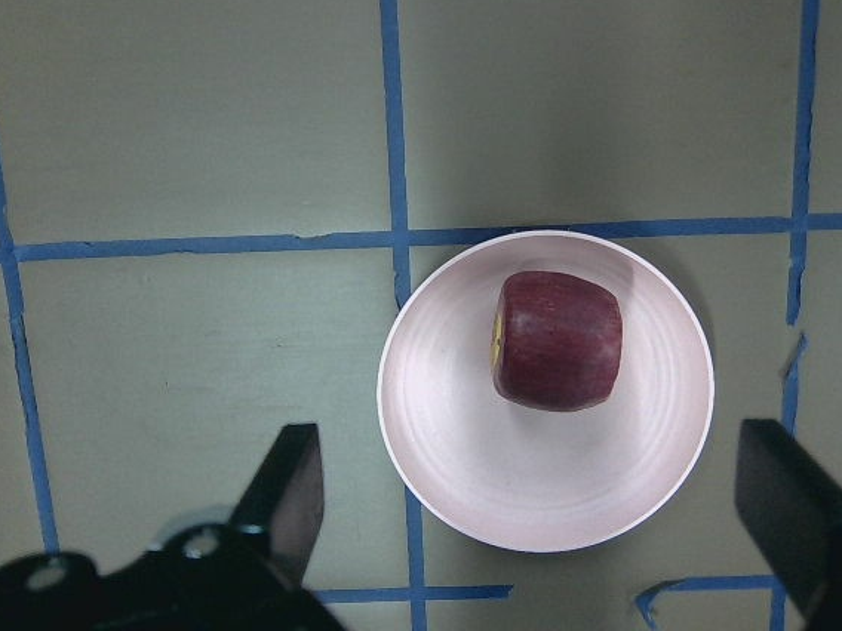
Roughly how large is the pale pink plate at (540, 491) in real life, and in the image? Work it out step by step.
Physical size ≈ 19.8 cm
Opposite edges: (377, 392), (713, 392)
Size in pixels = 713 - 377 = 336 px
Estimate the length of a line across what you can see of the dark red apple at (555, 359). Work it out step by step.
Physical size ≈ 7.4 cm
Opposite edges: (551, 411), (563, 272)
Size in pixels = √((563 - 551)² + (411 - 272)²) = 140 px
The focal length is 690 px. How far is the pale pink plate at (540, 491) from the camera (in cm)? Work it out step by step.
Distance = focal length × physical size / size in pixels = 690 × 19.8 / 336 = 40.7 cm
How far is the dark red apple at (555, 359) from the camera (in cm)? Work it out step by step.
Distance = focal length × physical size / size in pixels = 690 × 7.4 / 140 = 36.5 cm
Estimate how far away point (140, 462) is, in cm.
44.4
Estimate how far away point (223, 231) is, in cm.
41.8
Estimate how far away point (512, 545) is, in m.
0.424
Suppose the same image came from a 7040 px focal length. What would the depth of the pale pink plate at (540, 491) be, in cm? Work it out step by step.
Distance = focal length × physical size / size in pixels = 7040 × 19.8 / 336 = 414.9 cm
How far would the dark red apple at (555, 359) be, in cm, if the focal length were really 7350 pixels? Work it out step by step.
Distance = focal length × physical size / size in pixels = 7350 × 7.4 / 140 = 388.5 cm
